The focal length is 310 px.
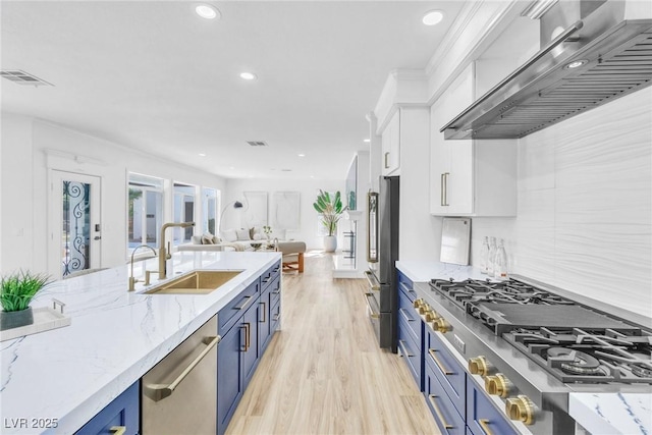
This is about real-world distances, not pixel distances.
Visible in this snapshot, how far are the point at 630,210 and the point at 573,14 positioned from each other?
0.84m

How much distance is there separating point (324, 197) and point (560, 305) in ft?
30.2

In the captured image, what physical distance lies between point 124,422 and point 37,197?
5.08 meters

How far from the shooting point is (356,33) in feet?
7.30

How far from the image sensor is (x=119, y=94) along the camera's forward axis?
3.41m

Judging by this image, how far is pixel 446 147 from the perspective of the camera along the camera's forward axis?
2475mm

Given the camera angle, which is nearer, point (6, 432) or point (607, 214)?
point (6, 432)

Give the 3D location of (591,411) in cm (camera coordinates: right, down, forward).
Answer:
(57, 42, 67)

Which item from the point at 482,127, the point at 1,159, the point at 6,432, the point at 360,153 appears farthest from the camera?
the point at 360,153

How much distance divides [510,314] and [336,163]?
6.87m

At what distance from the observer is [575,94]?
1.25 m

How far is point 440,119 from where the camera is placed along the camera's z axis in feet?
8.46

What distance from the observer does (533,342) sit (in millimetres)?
991

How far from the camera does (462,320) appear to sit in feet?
4.17

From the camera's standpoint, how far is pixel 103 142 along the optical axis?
5.61 meters

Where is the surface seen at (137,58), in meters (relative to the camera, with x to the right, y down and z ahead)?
(-1.59, -1.33, 2.61)

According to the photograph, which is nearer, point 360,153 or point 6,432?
point 6,432

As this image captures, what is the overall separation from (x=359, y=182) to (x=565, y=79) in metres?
5.28

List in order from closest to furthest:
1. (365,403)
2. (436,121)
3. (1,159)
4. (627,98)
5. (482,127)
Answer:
(627,98), (482,127), (365,403), (436,121), (1,159)

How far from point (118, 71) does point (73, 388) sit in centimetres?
303

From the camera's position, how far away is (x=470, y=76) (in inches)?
81.7

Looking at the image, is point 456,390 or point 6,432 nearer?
point 6,432

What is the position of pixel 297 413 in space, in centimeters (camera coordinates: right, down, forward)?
(-19, 131, 208)
